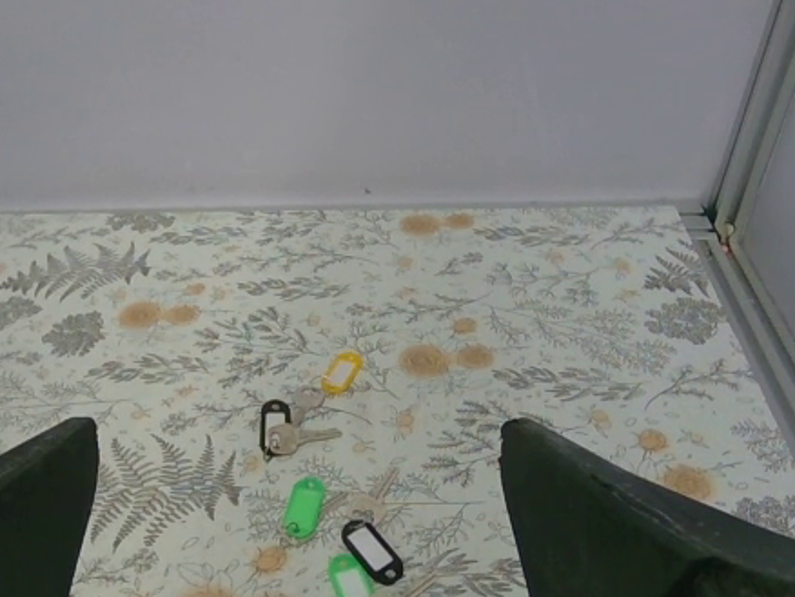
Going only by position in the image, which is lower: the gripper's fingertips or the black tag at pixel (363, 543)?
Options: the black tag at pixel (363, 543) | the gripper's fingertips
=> the black tag at pixel (363, 543)
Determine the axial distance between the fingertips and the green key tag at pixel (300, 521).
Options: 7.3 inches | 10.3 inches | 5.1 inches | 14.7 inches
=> 5.1 inches
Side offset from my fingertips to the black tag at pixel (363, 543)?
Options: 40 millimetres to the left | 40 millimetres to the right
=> 40 millimetres to the right
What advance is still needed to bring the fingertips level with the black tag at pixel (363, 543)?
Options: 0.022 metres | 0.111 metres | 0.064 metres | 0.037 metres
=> 0.111 metres
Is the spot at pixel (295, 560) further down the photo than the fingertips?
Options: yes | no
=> yes
